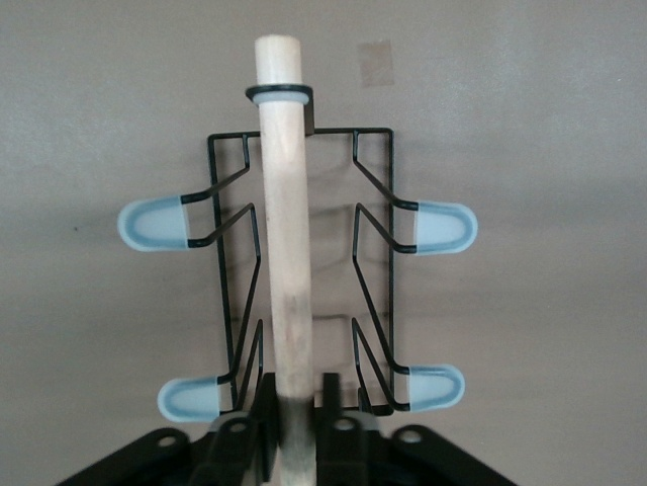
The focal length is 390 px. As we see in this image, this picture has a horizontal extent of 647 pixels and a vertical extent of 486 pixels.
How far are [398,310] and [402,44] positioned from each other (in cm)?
19.3

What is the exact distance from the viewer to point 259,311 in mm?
307

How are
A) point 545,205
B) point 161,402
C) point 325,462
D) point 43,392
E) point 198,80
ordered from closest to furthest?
point 325,462
point 161,402
point 198,80
point 545,205
point 43,392

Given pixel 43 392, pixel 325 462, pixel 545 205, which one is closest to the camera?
pixel 325 462

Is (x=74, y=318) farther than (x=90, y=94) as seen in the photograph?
Yes

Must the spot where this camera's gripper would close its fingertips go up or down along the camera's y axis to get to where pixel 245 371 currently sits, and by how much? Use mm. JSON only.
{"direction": "down", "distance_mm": 38}

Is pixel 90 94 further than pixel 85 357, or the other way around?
pixel 85 357

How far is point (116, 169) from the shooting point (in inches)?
11.07

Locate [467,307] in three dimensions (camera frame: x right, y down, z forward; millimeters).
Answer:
(112, 47, 309)

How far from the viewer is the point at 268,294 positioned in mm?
304

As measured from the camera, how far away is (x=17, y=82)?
0.267 metres

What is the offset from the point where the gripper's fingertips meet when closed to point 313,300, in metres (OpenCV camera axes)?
(0.000, -0.021, 0.141)

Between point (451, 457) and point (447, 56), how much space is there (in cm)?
25.6

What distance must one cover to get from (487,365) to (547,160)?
0.547 feet

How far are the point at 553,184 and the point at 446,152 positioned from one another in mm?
85

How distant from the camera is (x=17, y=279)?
0.975 ft

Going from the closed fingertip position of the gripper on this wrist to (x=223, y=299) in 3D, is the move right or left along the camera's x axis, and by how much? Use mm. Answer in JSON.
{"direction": "left", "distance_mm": 69}

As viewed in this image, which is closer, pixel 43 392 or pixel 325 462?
pixel 325 462

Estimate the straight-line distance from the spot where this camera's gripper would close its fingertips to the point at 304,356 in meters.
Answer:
0.041

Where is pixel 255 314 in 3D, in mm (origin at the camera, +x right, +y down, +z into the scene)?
(-56, 52, 307)

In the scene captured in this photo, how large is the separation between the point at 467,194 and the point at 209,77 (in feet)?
0.663

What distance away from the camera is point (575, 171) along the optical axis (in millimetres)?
288

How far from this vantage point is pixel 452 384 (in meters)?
0.161

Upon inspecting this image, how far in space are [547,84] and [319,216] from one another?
0.186m

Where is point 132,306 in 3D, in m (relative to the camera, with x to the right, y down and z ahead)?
(-0.151, 0.046, 0.304)

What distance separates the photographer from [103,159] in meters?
0.279

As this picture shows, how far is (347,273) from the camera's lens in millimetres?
301
